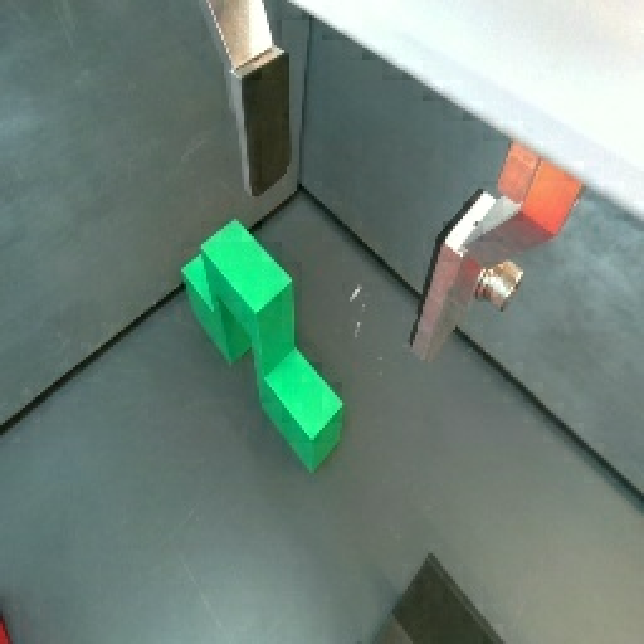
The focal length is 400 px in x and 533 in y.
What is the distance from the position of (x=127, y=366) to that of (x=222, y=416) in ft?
0.308

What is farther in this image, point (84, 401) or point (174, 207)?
point (174, 207)

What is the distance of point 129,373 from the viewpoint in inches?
13.08

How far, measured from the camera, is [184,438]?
1.003 ft

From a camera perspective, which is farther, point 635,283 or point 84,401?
point 84,401

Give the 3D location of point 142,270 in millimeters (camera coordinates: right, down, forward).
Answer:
(-154, -36, 350)

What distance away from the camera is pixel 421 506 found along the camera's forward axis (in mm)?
283

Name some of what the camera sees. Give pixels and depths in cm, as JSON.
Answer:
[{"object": "floor", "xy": [152, 529], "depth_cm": 27.4}]

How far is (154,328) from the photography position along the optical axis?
1.164 ft

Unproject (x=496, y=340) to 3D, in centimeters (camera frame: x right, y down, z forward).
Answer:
(15.4, 1.0, 33.2)

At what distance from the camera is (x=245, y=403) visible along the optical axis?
12.64 inches

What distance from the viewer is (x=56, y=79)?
1.023 ft

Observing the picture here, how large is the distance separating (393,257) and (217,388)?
18.7 cm

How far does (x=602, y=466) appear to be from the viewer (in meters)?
0.298

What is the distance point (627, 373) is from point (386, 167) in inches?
9.01

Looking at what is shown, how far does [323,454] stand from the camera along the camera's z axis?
29.0 cm

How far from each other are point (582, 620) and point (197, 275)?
0.327 m

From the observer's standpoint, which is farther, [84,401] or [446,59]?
[84,401]
